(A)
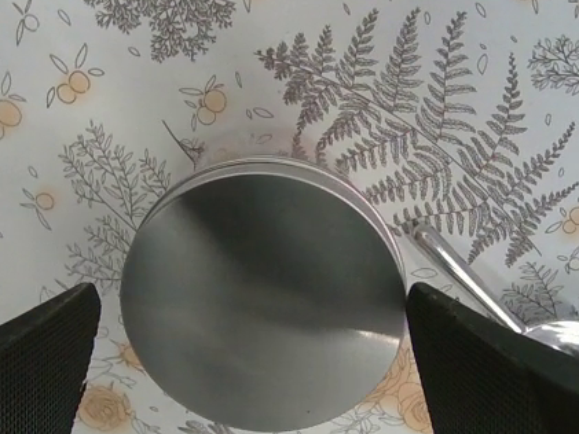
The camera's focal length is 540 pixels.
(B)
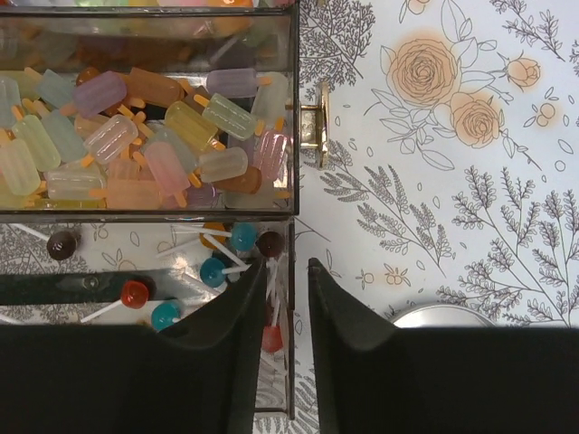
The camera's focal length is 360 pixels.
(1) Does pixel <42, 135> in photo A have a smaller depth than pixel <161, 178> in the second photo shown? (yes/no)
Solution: no
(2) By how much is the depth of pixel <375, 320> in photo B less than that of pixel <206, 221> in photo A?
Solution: 6.5 cm
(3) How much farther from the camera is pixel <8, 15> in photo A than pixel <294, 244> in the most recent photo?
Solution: 3.0 cm
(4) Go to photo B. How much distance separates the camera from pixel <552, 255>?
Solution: 20.4 cm
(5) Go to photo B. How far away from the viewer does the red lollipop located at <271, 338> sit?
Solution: 19.6 cm
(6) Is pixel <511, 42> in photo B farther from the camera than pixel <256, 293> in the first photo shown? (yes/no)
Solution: yes
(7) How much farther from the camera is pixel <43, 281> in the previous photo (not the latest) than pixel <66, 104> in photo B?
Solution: 7.9 cm
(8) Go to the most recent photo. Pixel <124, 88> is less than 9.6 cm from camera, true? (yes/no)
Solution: no
